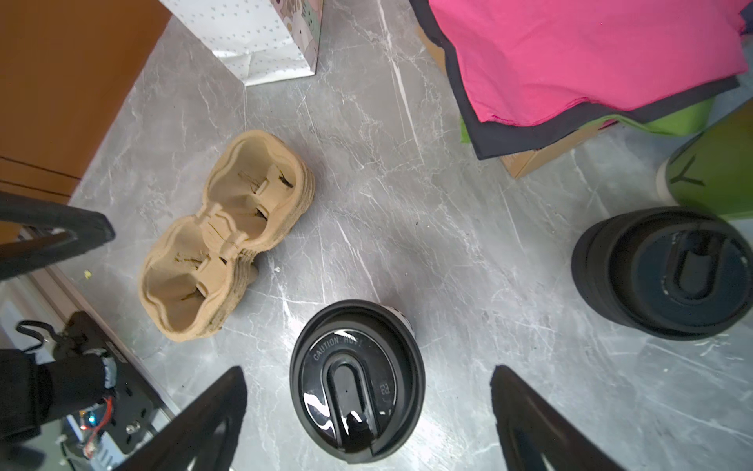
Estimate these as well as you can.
Question: Reading the scene left to right like a line of text, which comes first, the brown pulp cup carrier at 227,240 or the black lid at 359,383?
[A] the brown pulp cup carrier
[B] the black lid
Answer: A

Question: Suppose someone mistakenly exchanged the positions of the brown pulp cup carrier at 227,240 and the black lid at 359,383. Would the black lid at 359,383 end up on the right or left of the brown pulp cup carrier at 227,240 from this camera's view?
[A] left
[B] right
Answer: A

Question: With y growing downward, would a filter keeping objects whose y is greater than the y of the black lid at 359,383 keep the brown pulp cup carrier at 227,240?
[A] no
[B] yes
Answer: A

Question: Which of the black lid at 359,383 or the brown pulp cup carrier at 227,240 would a wiper moving upward from the image's bottom border reach sooner?
[A] the brown pulp cup carrier
[B] the black lid
Answer: B

Question: If depth keying removed only the more distant of the black lid at 359,383 and the brown pulp cup carrier at 227,240, would the brown pulp cup carrier at 227,240 stay in the picture?
[A] no
[B] yes
Answer: A

